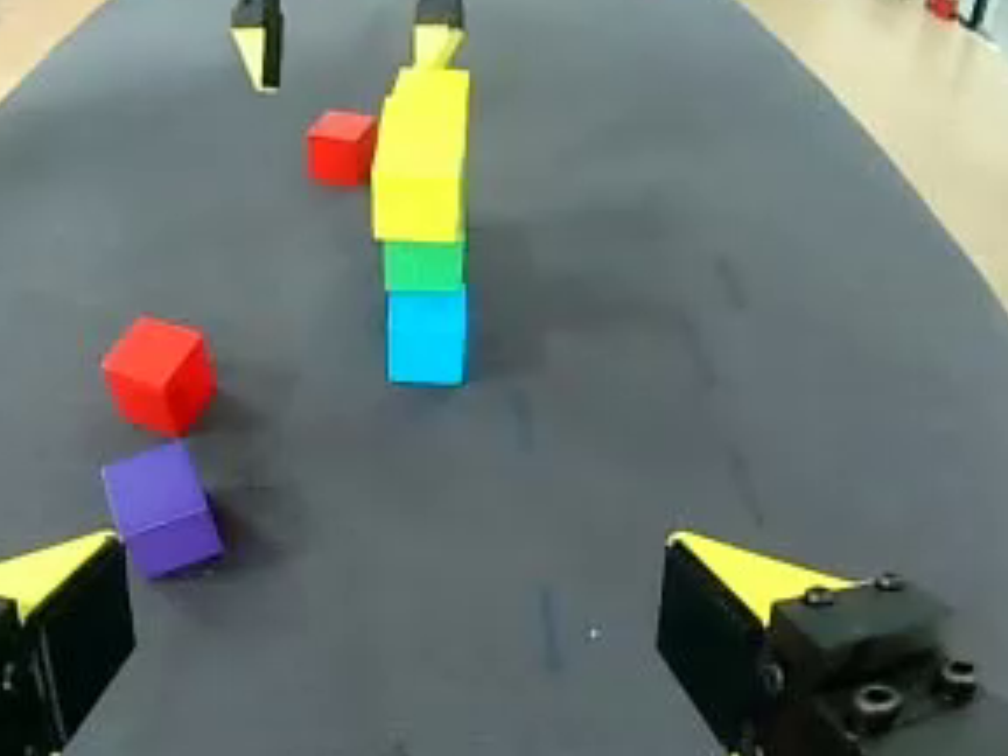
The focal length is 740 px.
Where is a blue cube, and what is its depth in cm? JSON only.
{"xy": [425, 348], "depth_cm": 28.9}
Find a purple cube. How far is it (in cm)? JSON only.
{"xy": [155, 488], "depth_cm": 21.7}
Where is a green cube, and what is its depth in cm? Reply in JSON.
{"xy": [418, 267], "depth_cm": 27.9}
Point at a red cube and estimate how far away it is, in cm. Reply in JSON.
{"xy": [162, 365], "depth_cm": 26.0}
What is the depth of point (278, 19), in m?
0.397
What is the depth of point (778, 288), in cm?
34.1
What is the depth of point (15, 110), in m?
0.498
